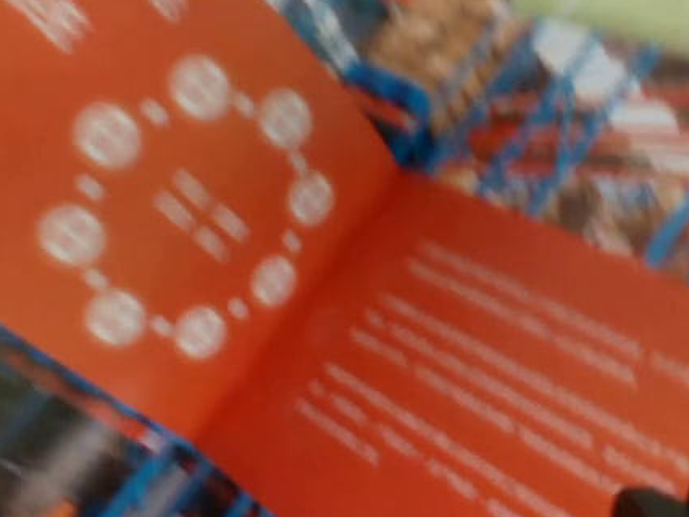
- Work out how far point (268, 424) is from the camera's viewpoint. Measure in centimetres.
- approximately 24 centimetres
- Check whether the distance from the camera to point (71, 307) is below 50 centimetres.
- yes
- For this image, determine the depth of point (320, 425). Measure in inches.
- approximately 9 inches
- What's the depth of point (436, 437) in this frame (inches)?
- approximately 9 inches
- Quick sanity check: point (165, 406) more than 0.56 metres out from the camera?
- no
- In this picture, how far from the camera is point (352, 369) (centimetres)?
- approximately 24 centimetres
